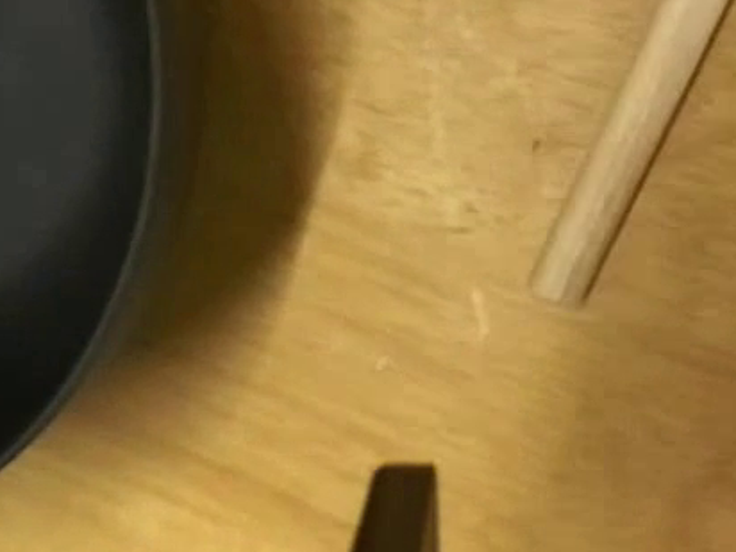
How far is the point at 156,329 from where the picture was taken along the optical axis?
0.295 metres

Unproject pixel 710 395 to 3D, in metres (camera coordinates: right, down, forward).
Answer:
(0.070, 0.024, 0.262)

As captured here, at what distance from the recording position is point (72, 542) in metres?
0.307

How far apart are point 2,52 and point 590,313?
0.135 meters

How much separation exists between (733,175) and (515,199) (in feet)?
0.146

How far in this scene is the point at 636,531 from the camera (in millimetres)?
270

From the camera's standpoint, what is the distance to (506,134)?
267 millimetres

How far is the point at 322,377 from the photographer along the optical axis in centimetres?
28.5

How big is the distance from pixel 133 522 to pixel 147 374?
0.035m

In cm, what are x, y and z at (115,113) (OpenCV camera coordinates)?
(-5.2, -3.3, 28.7)

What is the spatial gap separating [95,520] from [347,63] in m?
0.118

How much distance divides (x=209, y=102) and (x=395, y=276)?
2.08 inches

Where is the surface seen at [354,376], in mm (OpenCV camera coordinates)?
(-2, 22, 283)

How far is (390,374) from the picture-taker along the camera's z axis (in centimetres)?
28.1

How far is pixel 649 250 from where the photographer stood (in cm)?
26.2

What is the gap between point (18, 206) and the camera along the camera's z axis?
29.6 cm

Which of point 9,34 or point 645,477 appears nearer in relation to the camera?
point 645,477

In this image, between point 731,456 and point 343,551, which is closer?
point 731,456

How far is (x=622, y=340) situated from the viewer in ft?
0.871

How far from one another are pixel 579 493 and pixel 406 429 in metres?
0.040
